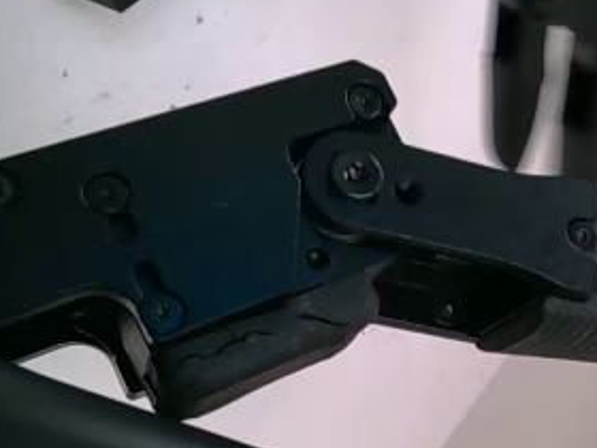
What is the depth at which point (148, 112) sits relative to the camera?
0.321 meters

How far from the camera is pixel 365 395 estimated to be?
1.741 ft

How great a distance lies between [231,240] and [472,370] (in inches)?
23.49

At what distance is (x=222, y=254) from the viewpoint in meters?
0.084

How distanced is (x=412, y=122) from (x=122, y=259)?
0.382 metres

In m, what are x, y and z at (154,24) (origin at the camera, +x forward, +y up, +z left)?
(0.309, 0.068, 0.049)

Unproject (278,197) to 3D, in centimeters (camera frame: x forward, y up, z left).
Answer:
(8.7, 0.3, 0.2)

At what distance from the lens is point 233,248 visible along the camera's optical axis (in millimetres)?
84

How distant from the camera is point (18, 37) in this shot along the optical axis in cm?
27.4

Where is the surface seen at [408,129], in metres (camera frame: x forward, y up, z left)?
(0.450, 0.050, -0.059)

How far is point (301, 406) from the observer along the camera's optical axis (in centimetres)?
47.7

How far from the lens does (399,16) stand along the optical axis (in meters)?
0.410

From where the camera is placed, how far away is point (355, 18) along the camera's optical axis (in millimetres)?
385

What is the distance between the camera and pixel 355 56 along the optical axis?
39.5 cm
